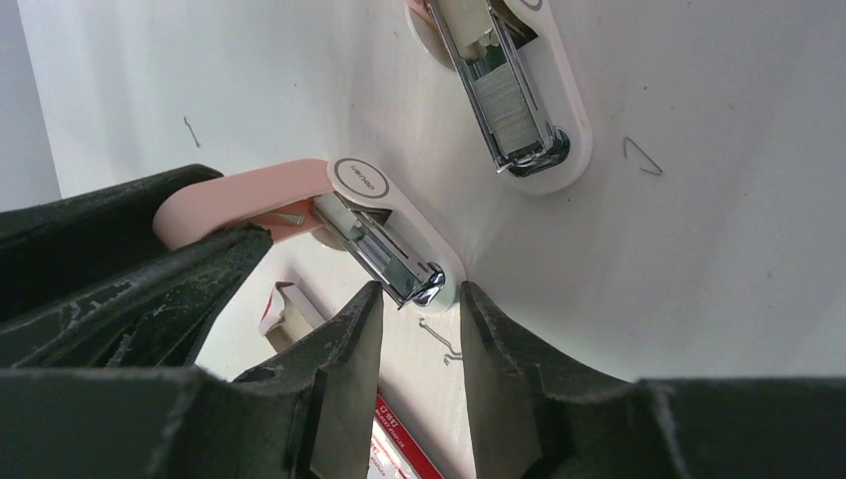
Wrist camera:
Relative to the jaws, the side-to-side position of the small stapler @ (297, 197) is 0.04 m left.
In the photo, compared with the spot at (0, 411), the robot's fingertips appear higher.
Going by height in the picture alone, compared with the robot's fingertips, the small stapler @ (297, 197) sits higher.
